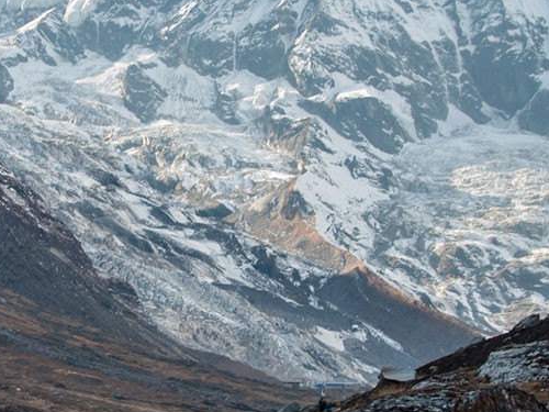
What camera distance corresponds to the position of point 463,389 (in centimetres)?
1881

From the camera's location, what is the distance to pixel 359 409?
1816 cm

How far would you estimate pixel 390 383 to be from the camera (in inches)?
1273

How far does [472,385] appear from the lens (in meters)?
19.5

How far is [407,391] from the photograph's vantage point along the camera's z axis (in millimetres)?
19465
